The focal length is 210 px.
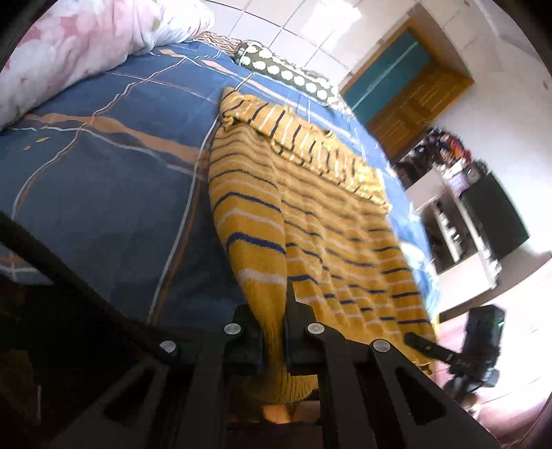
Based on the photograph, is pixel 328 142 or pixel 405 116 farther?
pixel 405 116

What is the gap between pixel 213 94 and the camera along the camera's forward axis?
0.363 m

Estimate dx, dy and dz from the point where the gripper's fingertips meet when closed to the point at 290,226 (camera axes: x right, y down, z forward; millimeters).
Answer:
(18, -41, 102)

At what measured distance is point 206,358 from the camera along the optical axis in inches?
2.45

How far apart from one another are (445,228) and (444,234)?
0.054m

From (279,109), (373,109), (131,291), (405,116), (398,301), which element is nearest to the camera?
(131,291)

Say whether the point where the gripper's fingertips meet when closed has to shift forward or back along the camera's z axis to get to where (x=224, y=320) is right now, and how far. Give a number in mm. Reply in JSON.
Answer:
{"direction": "forward", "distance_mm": 38}

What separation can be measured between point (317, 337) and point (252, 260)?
62 mm

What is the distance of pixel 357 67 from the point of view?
6.738 ft

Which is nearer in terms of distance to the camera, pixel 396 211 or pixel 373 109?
pixel 396 211

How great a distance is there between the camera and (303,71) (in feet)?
2.135

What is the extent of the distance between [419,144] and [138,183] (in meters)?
2.719

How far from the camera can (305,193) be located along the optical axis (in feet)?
1.009

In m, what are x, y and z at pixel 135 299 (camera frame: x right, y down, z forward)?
(-0.114, 0.055, 0.140)

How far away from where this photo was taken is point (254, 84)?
50.1 centimetres

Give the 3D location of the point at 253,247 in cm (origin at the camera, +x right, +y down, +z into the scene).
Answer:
(-1.3, 1.0, 13.1)

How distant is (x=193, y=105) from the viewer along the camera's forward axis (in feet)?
1.010

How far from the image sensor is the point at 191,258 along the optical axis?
0.587 ft

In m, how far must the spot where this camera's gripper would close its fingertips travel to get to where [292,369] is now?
0.065

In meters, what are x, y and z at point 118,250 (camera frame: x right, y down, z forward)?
(-0.131, 0.016, 0.143)

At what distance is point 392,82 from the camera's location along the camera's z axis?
2.352m

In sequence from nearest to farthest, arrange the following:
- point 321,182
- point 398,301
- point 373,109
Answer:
1. point 398,301
2. point 321,182
3. point 373,109

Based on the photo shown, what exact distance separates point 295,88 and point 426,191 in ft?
5.124

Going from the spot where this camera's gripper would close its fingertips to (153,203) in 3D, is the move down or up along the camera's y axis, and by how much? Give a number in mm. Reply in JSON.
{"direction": "up", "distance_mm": 61}

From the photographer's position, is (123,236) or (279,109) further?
(279,109)

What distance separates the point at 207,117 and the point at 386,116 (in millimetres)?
3376

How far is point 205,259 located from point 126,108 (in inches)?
10.61
